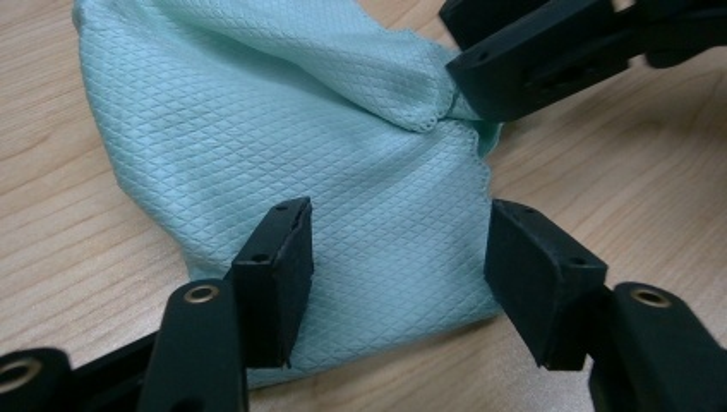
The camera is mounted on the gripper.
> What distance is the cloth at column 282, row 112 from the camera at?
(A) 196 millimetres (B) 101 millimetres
B
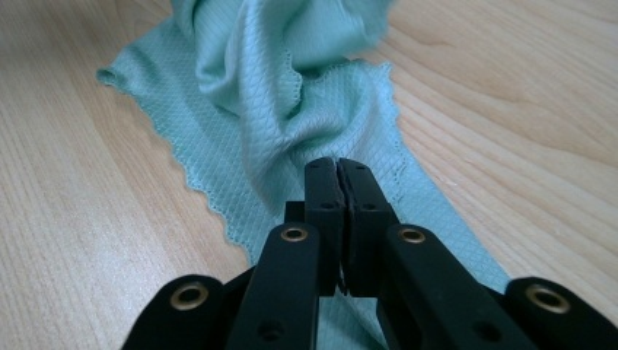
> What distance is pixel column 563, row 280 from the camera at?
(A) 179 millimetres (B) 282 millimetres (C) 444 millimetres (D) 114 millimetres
D
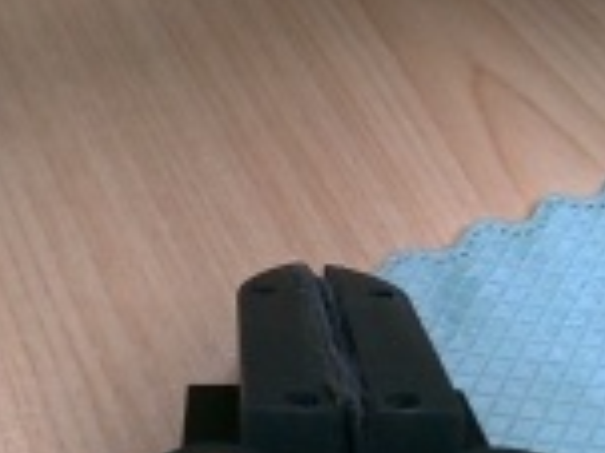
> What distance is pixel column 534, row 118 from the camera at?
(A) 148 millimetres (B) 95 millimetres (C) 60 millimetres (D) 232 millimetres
A
